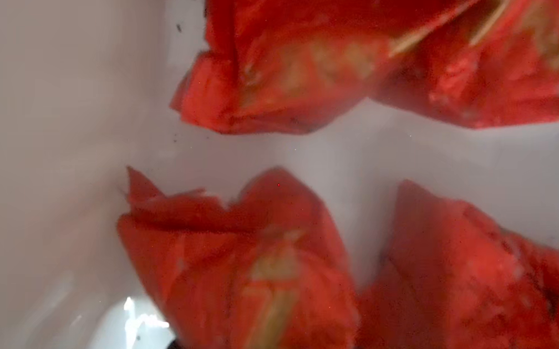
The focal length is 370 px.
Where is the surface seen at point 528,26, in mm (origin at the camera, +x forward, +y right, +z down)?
(58, 39, -22)

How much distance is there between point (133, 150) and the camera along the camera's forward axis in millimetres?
103

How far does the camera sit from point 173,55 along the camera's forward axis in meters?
0.097

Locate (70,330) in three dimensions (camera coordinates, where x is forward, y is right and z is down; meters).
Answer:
(0.115, -0.063, 0.043)

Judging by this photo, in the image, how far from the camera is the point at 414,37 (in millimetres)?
60

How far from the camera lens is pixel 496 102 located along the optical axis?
6.3 cm

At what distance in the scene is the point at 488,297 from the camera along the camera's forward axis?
0.084m

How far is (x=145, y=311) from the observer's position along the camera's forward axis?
0.377 feet

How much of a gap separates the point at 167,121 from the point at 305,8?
0.052m

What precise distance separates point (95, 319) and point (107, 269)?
0.052 ft

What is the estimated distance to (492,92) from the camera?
0.062m

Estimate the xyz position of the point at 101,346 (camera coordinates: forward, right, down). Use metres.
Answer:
(0.117, -0.054, 0.048)

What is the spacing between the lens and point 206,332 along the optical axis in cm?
6.5

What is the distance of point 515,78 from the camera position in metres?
0.060
